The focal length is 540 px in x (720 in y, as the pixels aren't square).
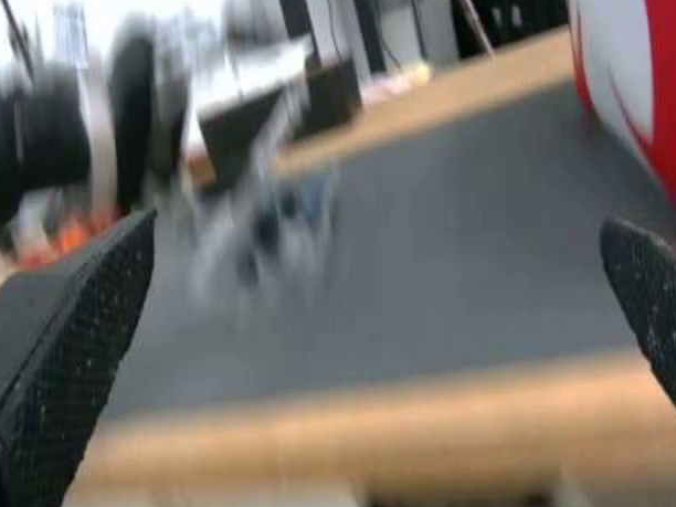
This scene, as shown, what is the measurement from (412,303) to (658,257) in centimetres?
17.7

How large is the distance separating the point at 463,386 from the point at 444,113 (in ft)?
1.17

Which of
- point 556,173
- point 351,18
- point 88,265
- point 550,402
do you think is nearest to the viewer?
point 88,265

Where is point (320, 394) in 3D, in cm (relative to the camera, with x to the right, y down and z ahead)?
(-0.8, 4.8, 24.6)

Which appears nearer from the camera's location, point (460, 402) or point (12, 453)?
point (12, 453)

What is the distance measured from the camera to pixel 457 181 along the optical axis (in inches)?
15.01

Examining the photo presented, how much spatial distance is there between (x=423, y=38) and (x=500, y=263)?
194.2 cm

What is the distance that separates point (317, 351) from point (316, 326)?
0.02 m

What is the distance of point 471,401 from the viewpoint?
0.703 ft

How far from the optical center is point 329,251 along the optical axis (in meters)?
0.36

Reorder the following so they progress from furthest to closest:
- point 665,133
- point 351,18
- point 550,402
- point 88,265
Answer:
1. point 351,18
2. point 665,133
3. point 550,402
4. point 88,265

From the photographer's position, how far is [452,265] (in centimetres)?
29.2

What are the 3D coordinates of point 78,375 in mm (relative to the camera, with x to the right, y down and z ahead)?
(-40, 14, 83)

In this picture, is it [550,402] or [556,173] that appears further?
[556,173]

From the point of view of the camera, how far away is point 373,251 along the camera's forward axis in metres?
0.34

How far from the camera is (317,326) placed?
294 mm

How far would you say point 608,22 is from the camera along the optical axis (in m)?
0.30

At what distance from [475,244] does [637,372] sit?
115 mm

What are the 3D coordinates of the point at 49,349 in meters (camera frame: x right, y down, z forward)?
(-0.041, 0.010, 0.076)

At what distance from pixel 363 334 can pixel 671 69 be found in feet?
0.56

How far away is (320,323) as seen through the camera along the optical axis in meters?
0.29

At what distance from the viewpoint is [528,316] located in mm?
237
